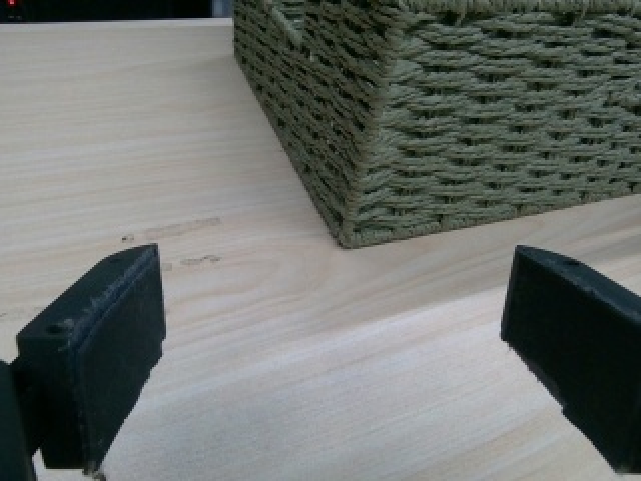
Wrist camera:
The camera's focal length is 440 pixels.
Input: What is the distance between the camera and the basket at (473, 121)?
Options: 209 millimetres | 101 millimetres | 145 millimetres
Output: 209 millimetres
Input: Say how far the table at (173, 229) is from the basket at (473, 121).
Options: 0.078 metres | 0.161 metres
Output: 0.161 metres
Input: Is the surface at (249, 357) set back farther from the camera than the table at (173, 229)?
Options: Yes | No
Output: No
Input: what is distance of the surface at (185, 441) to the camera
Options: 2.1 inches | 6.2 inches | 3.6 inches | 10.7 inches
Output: 6.2 inches
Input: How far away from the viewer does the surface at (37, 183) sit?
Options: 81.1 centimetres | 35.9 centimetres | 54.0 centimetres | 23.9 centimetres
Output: 23.9 centimetres
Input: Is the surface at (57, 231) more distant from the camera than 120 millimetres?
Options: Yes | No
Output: Yes
